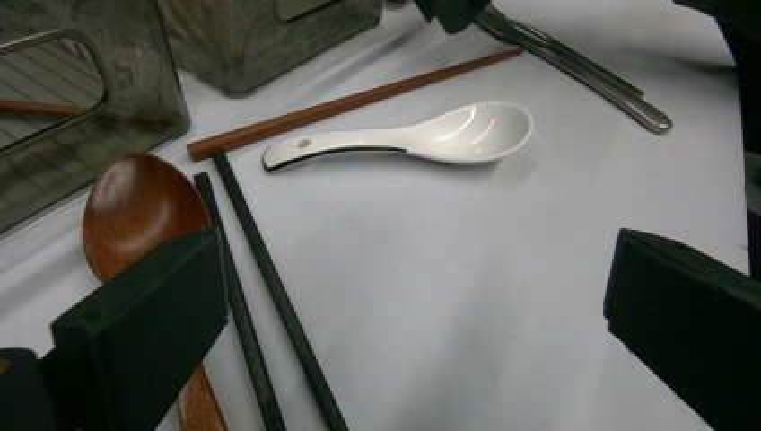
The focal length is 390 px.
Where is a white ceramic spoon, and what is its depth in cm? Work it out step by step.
Pixel: (480, 131)
Opposite edges: (287, 139), (532, 131)
Apparent size = √((532 - 287)² + (139 - 131)²) = 245 px
Real size ≈ 12.1 cm
Distance from the camera = focal length · real size / apparent size = 390 · 12.1 / 245 = 19.3 cm
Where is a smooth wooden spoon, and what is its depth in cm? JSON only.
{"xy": [144, 209], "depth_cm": 14.7}
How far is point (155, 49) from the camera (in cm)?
16.0
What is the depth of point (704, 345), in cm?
6.5
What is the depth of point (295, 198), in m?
0.177
